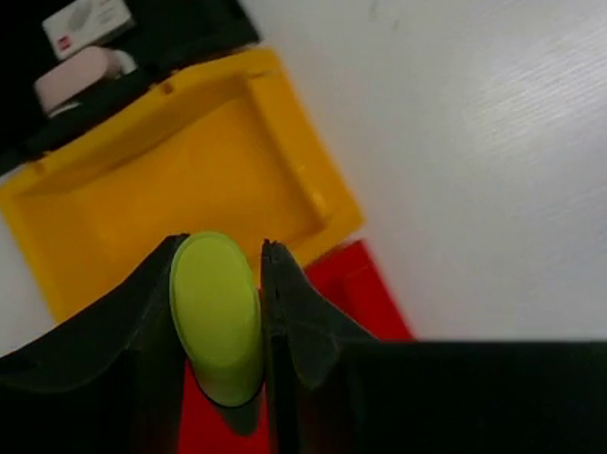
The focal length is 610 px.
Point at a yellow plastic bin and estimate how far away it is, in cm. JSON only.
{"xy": [219, 151], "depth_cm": 39.3}
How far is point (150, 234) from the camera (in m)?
0.41
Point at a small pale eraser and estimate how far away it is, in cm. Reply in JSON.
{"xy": [99, 16], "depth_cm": 39.1}
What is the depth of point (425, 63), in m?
0.37
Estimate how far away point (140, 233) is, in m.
0.41
